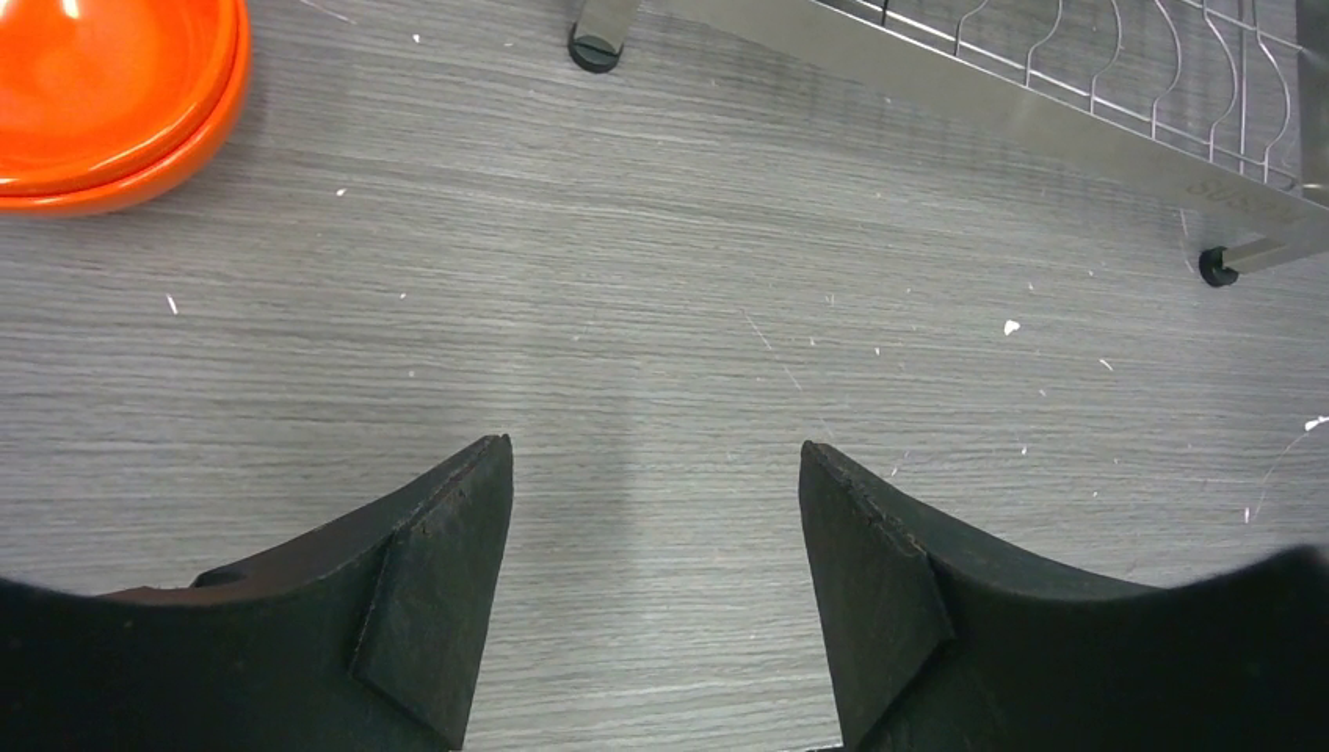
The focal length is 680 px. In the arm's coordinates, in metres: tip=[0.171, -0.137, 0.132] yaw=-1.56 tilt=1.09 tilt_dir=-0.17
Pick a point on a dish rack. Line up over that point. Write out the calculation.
Dish rack: pixel (1165, 93)
Spot straight below the gripper: (554, 481)
Offset right in the image ≈ 0.360 m
Offset up in the image ≈ 0.234 m
Image right, in the arm's axes = (cos(yaw), sin(yaw)) = (cos(-1.56), sin(-1.56)) = (0.011, -1.000)
Image up, in the arm's axes = (-sin(yaw), cos(yaw)) = (1.000, 0.011)
Move = offset right × image right + offset up × image up = 0.360 × (0.011, -1.000) + 0.234 × (1.000, 0.011) = (0.238, -0.357) m
New position = tip + move = (0.171, -0.137) + (0.238, -0.357) = (0.409, -0.494) m
Distance to move = √(0.238² + (-0.357)²) = 0.429 m
Lined up before the move (within 0.02 m)? 0.429 ≥ 0.02, so no
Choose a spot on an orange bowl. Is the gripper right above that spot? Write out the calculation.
Orange bowl: pixel (123, 69)
Spot straight below the gripper: (554, 481)
Offset right in the image ≈ -0.141 m
Offset up in the image ≈ 0.120 m
Image right, in the arm's axes = (cos(yaw), sin(yaw)) = (cos(-1.56), sin(-1.56)) = (0.011, -1.000)
Image up, in the arm's axes = (-sin(yaw), cos(yaw)) = (1.000, 0.011)
Move = offset right × image right + offset up × image up = -0.141 × (0.011, -1.000) + 0.120 × (1.000, 0.011) = (0.118, 0.142) m
New position = tip + move = (0.171, -0.137) + (0.118, 0.142) = (0.289, 0.005) m
Distance to move = √(0.118² + 0.142²) = 0.185 m
Lined up (within 0.02 m)? 0.185 ≥ 0.02, so no
